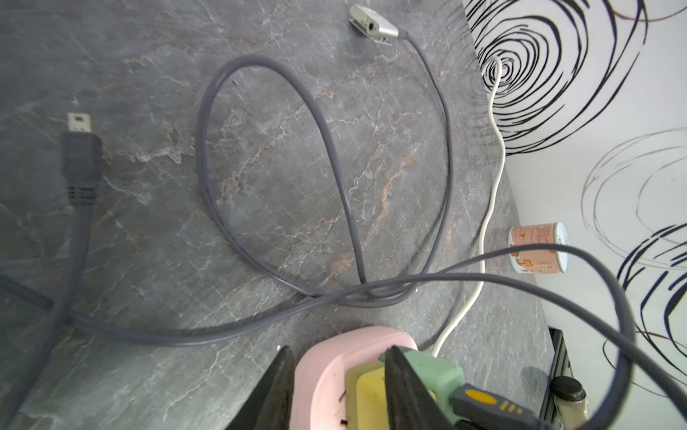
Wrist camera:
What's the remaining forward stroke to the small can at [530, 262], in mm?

245 millimetres.

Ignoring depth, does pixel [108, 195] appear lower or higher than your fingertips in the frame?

Higher.

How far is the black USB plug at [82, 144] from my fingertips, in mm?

134 millimetres.

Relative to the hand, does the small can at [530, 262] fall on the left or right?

Right.

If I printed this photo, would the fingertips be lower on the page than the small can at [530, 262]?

Yes.

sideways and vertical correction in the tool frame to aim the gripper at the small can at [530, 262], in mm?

Right: 299 millimetres, down: 141 millimetres.

